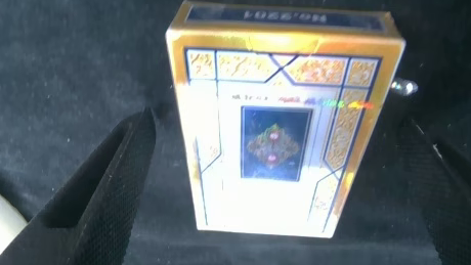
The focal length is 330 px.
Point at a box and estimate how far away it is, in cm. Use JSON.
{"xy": [285, 69], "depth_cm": 9.2}
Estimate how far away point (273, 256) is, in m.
0.199
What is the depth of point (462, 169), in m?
0.095
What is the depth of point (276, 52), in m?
0.089
